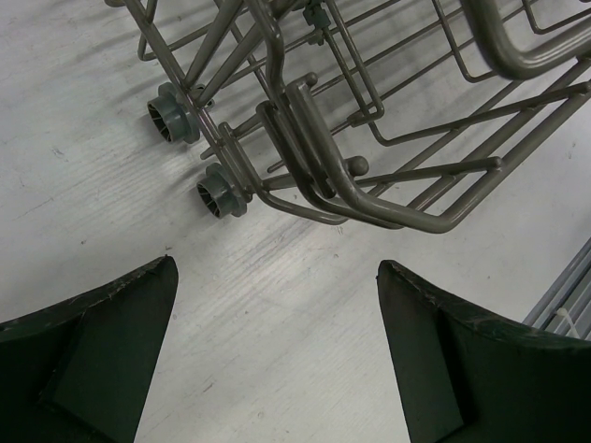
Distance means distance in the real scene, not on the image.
Distance from pixel [580, 234] to pixel [505, 289]?
=> About 0.143 m.
Is it the case that pixel [170, 235] lies farther from the camera than pixel [297, 264]?
=> Nope.
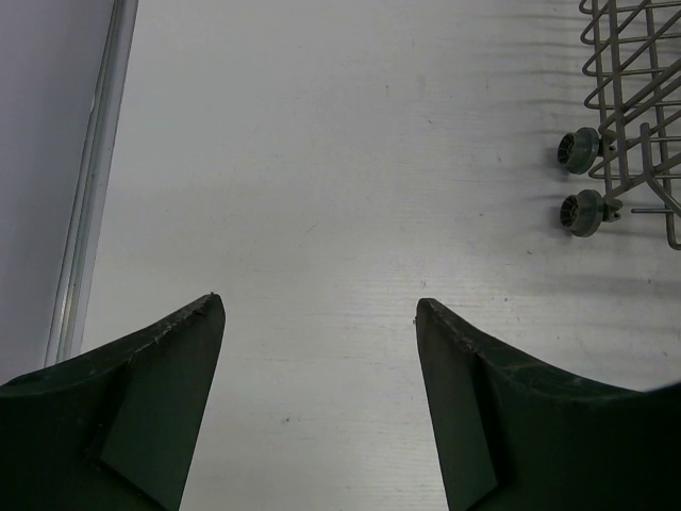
Distance from pixel [204, 172] to pixel [443, 334]?
=> About 0.284 m.
Is it the case that pixel [369, 113] lies farther from the camera than pixel [443, 334]?
=> Yep.
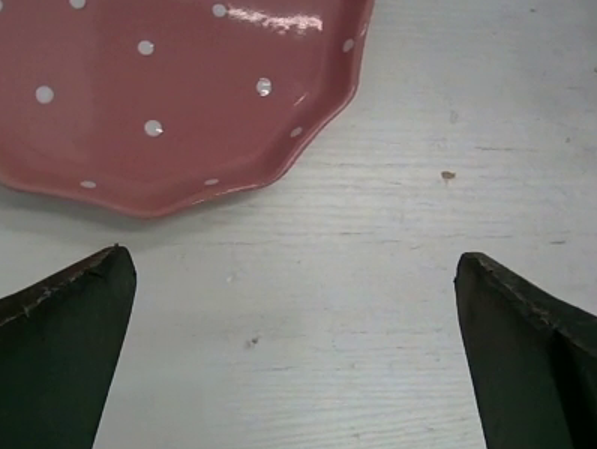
Distance from pixel [444, 57] to pixel [221, 122]?
=> About 0.116 m.
Is it the case that pixel [497, 374] lies farther from the camera than pixel [444, 57]?
=> Nope.
